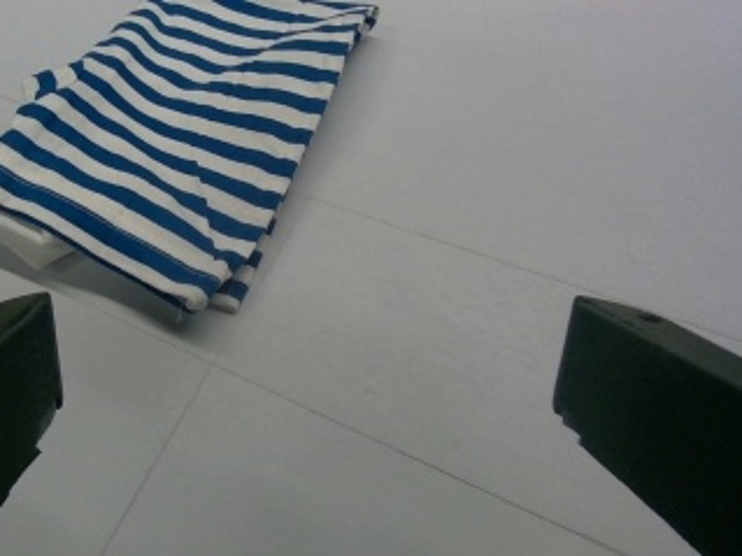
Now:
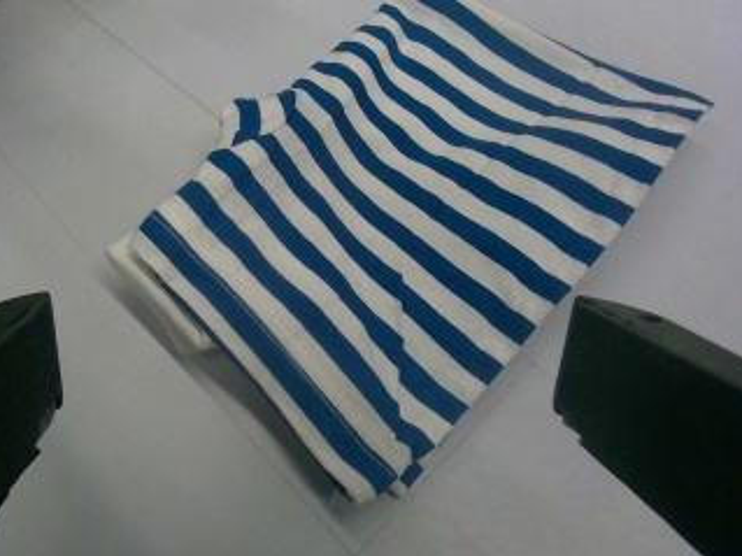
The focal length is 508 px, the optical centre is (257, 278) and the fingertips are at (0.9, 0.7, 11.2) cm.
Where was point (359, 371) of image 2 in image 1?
[176, 224]
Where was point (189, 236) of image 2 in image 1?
[14, 167]
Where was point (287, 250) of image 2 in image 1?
[99, 162]
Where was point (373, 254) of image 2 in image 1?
[171, 155]
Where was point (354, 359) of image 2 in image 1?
[170, 218]
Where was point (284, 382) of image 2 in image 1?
[117, 246]
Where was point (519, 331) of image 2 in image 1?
[287, 169]
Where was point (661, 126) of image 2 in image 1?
[345, 22]
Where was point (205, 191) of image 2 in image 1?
[21, 134]
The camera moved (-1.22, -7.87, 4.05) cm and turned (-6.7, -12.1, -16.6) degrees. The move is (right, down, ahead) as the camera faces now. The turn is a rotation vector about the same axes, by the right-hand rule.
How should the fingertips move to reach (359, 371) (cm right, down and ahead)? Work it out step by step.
In image 1: (176, 224)
Lens distortion: small
Without the rotation = (176, 224) rotated by (6.7, 12.1, 16.6) degrees = (310, 158)
Disparity in y = 158 - 371 = -213 px
Pixels from centre = 158 - 278 = -120 px
Depth = (focal length × move down - pixels from centre × move ahead) / disparity = (508 × (-7.87) - (-120) × 4.05) / (-213) = (-3997.96 - (-486)) / (-213) = -3511.96 / (-213) = 16.5 cm
Right of the camera = (x - centre x) × depth / focal length = (359 - 257) × 16.5 / 508 = 3.3 cm
Down from the camera = (y - centre y) × depth / focal length = (371 - 278) × 16.5 / 508 = 3.0 cm
Offset = (right, down, depth) - fingertips = (3.3, 3.0, 16.5) - (0.9, 0.7, 11.2) = (2.4, 2.3, 5.3) cm
Is that point where the fingertips would close? no
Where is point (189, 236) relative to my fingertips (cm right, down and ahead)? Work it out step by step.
In image 1: (14, 167)
Lens distortion: small
Without the rotation = (14, 167) rotated by (6.7, 12.1, 16.6) degrees = (175, 64)
Disparity in y = 64 - 236 = -172 px
Pixels from centre = 64 - 278 = -214 px
Depth = (focal length × move down - pixels from centre × move ahead) / disparity = (508 × (-7.87) - (-214) × 4.05) / (-172) = (-3997.96 - (-866.7)) / (-172) = -3131.26 / (-172) = 18.2 cm
Right of the camera = (x - centre x) × depth / focal length = (189 - 257) × 18.2 / 508 = -2.4 cm
Down from the camera = (y - centre y) × depth / focal length = (236 - 278) × 18.2 / 508 = -1.5 cm
Offset = (right, down, depth) - fingertips = (-2.4, -1.5, 18.2) - (0.9, 0.7, 11.2) = (-3.3, -2.2, 7.0) cm
Is that point where the fingertips would close? no
